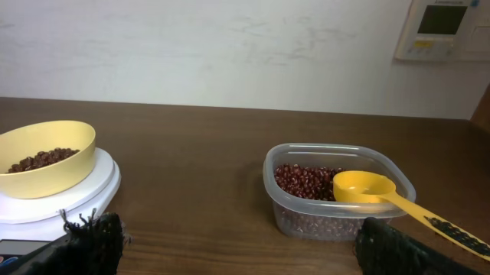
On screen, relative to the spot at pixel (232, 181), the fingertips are lower.
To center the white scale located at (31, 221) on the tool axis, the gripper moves 22.8 centimeters left and 12.2 centimeters down.
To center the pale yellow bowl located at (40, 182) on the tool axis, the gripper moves 21.6 centimeters left and 8.2 centimeters down.
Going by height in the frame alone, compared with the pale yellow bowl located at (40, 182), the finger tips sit lower.
